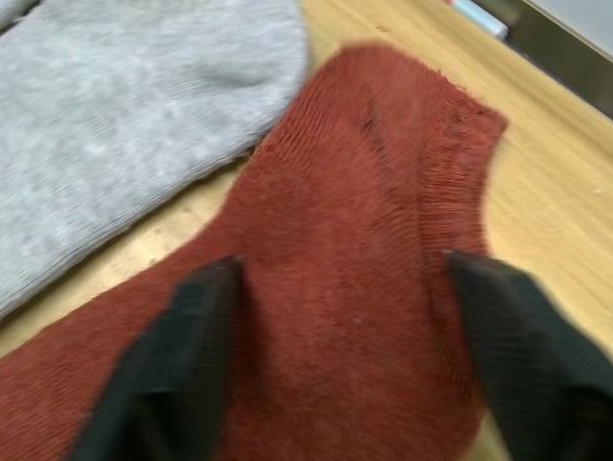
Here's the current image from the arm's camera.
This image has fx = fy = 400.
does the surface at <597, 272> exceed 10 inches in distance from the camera No
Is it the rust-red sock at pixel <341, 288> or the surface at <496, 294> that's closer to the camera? The surface at <496, 294>
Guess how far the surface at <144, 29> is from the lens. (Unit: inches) 5.4 inches
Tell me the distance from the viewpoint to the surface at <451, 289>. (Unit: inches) 3.8 inches
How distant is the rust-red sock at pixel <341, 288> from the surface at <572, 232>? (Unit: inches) 3.4 inches
